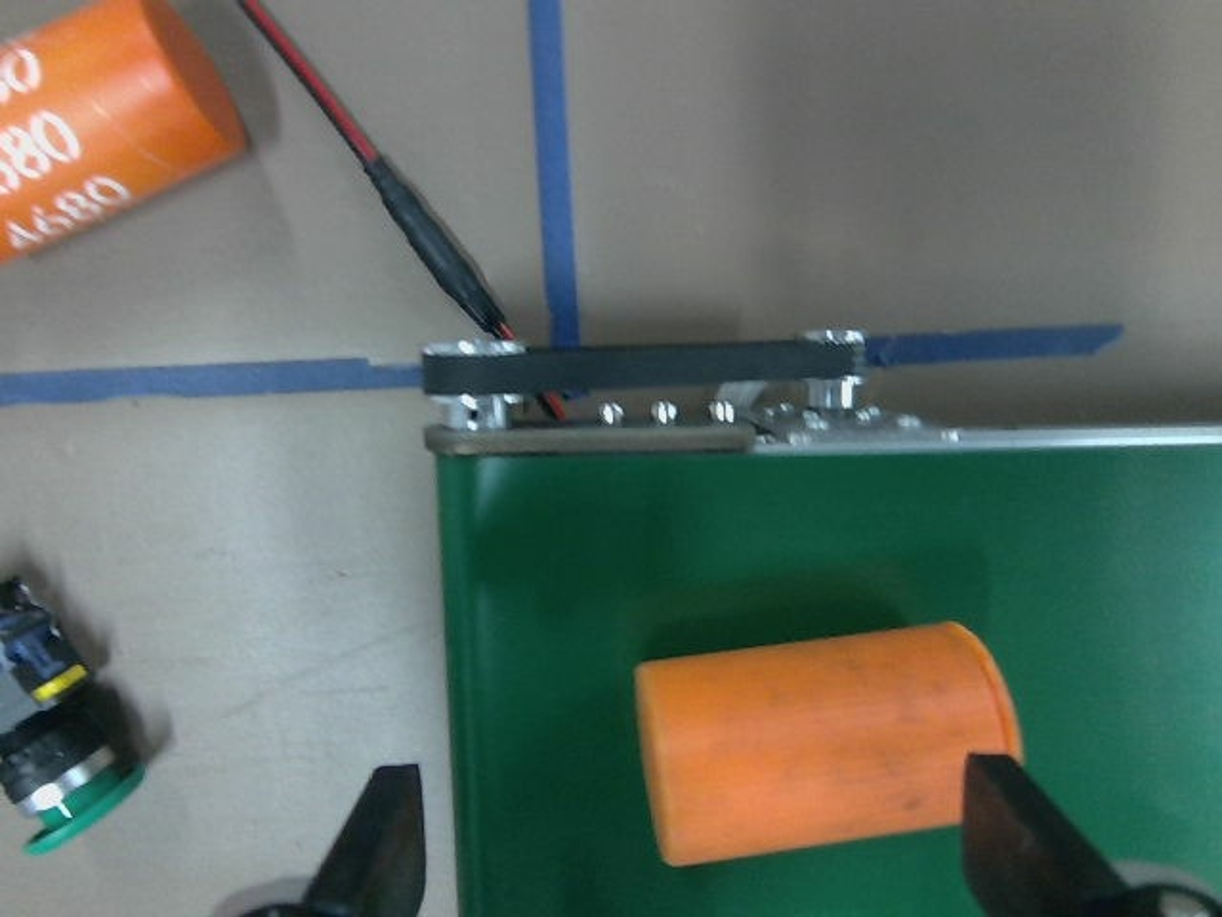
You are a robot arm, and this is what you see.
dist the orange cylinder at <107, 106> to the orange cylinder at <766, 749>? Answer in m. 0.225 m
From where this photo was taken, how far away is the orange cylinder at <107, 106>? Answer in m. 0.220 m
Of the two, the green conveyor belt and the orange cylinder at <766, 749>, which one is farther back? The green conveyor belt
